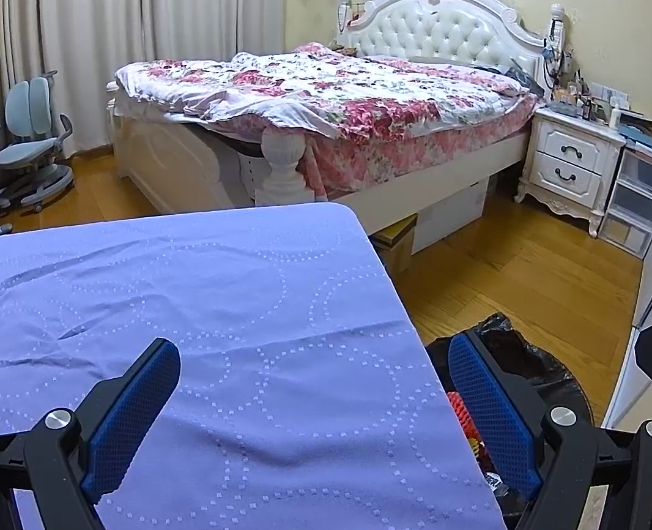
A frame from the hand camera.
Depth to the lilac tablecloth at pixel (226, 338), please. Use cm. Roughly is fine.
Maybe 31 centimeters.
Depth to pixel (419, 201), please. Use cm. Roughly is fine.
Maybe 125 centimeters.
Depth to pixel (552, 41), please. Use cm. Roughly is fine.
Maybe 163 centimeters.
Depth to pixel (420, 90), please. Use cm. Roughly is fine.
Maybe 121 centimeters.
Depth to pixel (82, 233), please. Use cm. Roughly is fine.
Maybe 45 centimeters.
